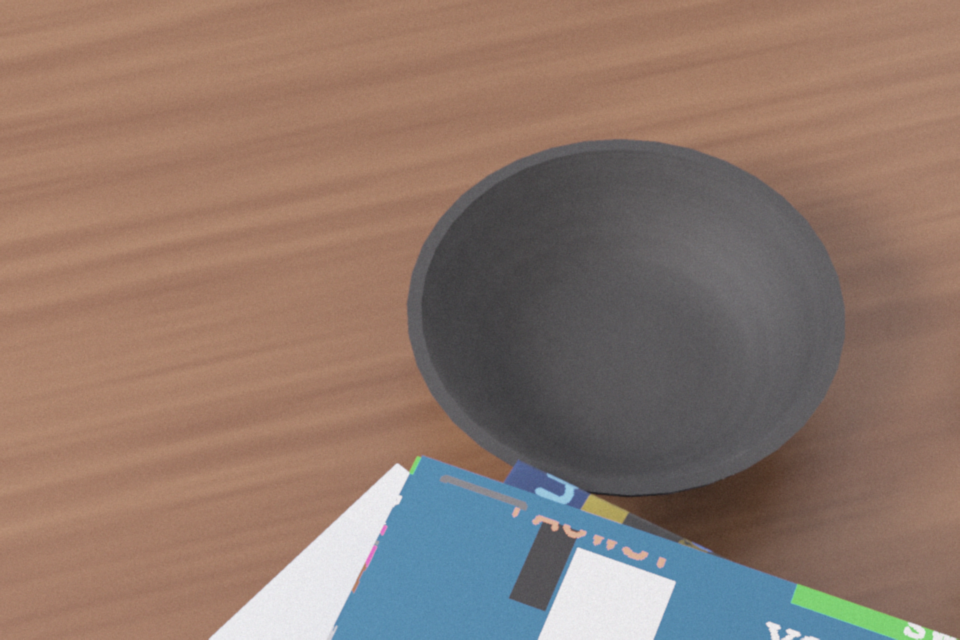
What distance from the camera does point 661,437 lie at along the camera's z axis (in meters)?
0.408

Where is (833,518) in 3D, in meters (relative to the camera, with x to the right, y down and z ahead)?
(0.073, 0.041, 0.400)

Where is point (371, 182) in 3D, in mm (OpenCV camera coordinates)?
(-25, -32, 454)

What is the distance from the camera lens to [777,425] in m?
0.390

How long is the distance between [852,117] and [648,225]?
0.066 metres

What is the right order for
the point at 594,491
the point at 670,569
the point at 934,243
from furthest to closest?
the point at 934,243
the point at 594,491
the point at 670,569

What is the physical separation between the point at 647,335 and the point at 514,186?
43 millimetres

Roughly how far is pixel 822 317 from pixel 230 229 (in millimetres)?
137

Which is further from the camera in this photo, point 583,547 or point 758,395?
point 758,395

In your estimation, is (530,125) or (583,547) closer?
(583,547)

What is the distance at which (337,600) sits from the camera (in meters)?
0.341

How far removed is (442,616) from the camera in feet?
1.058

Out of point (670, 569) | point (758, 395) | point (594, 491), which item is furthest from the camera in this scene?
point (758, 395)

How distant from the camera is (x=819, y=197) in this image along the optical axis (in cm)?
44.9

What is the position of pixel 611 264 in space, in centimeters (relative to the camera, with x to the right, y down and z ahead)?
(2.9, -1.2, 43.3)

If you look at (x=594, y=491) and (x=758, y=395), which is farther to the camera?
(x=758, y=395)

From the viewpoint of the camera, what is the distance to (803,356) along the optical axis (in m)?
0.403

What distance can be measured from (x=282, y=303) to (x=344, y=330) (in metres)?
0.016

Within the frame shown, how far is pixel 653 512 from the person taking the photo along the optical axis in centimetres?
40.2

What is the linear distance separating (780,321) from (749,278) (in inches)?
0.53

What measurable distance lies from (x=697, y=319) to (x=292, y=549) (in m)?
0.101

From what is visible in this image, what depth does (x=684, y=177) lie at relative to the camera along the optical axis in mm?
426

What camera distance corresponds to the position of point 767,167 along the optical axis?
45.4 cm
